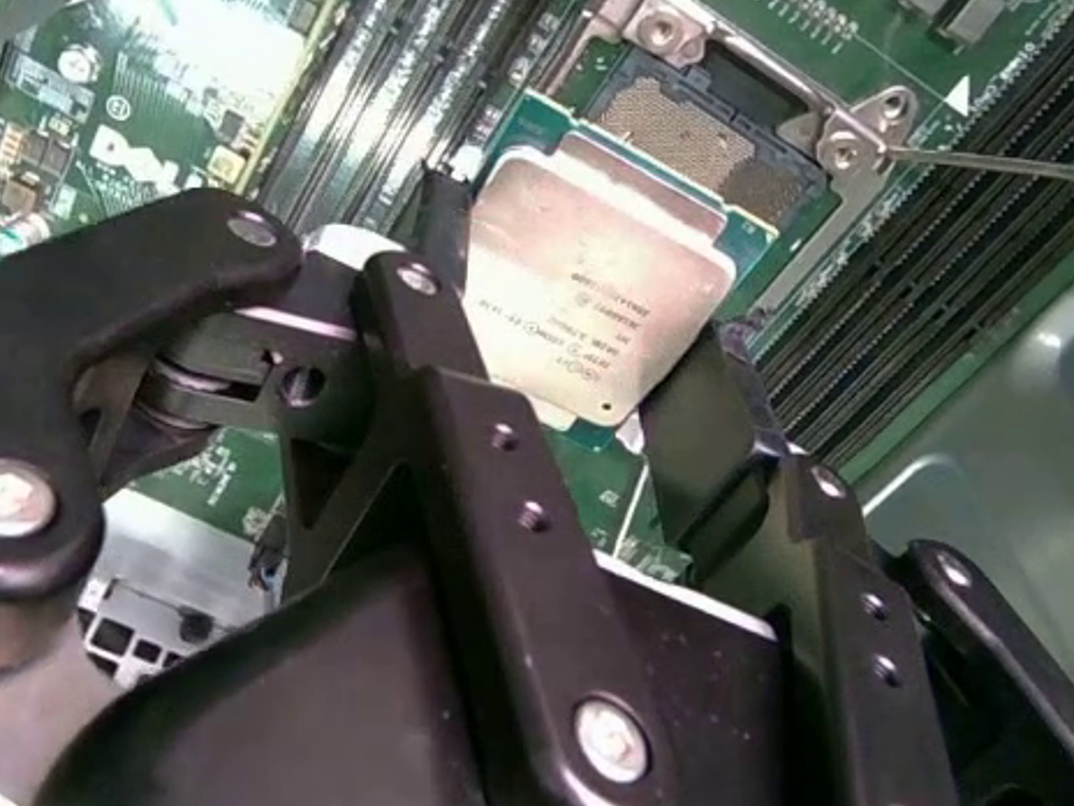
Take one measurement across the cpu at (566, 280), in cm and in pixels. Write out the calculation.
Actual size ~ 4.2 cm
Edge pixels: (472, 210), (674, 361)
Size in the image = sqrt((674 - 472)**2 + (361 - 210)**2) = 252 px
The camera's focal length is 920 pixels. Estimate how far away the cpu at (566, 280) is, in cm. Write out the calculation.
Depth = focal length * actual size / size in the image = 920 * 4.2 / 252 = 15.3 cm
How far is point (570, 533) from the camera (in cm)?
7.7
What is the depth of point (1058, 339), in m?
0.21
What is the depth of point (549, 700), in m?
0.06
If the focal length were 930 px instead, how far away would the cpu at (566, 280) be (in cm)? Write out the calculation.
Depth = focal length * actual size / size in the image = 930 * 4.2 / 252 = 15.5 cm
